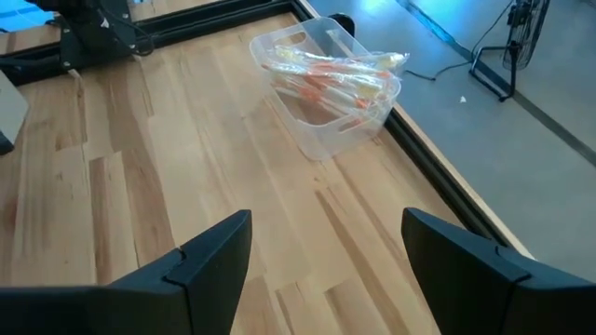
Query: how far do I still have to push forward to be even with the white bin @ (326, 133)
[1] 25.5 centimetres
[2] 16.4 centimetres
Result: 1
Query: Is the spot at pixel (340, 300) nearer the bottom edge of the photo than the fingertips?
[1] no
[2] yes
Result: 2
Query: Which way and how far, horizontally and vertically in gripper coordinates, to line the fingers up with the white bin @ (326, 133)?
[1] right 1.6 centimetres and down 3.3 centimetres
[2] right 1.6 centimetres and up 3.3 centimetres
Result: 1
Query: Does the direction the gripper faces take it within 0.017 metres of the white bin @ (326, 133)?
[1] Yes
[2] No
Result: 2
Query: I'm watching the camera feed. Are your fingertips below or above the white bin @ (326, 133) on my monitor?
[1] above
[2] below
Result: 2
